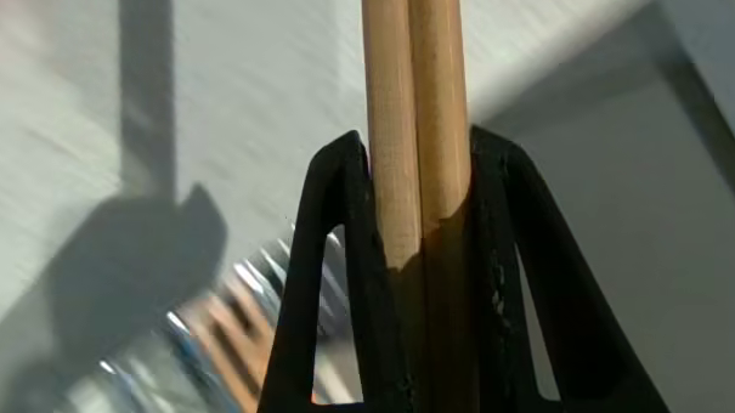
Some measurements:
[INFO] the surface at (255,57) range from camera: 238 mm
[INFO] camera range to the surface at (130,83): 223 mm
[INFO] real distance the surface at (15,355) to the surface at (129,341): 28 mm
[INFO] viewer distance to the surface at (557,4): 295 mm
